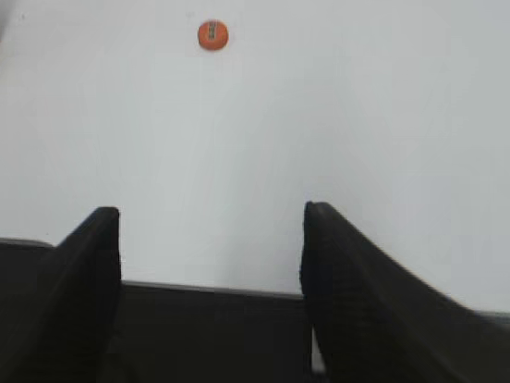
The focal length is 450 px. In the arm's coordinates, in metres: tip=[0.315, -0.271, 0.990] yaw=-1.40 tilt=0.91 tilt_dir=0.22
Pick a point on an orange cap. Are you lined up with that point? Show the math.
Orange cap: pixel (212, 33)
Spot straight below the gripper: (227, 325)
Error right in the picture ≈ -0.007 m
Error up in the picture ≈ 0.238 m
Picture right, in the arm's axes = (cos(yaw), sin(yaw)) = (cos(-1.40), sin(-1.40)) = (0.170, -0.985)
Picture up, in the arm's axes = (-sin(yaw), cos(yaw)) = (0.985, 0.170)
Move = error right × picture right + error up × picture up = -0.007 × (0.170, -0.985) + 0.238 × (0.985, 0.170) = (0.233, 0.047) m
New position = tip + move = (0.315, -0.271) + (0.233, 0.047) = (0.548, -0.224) m
Length of the move = √(0.233² + 0.047²) = 0.238 m
Lined up (within 0.02 m)? 0.238 ≥ 0.02, so no
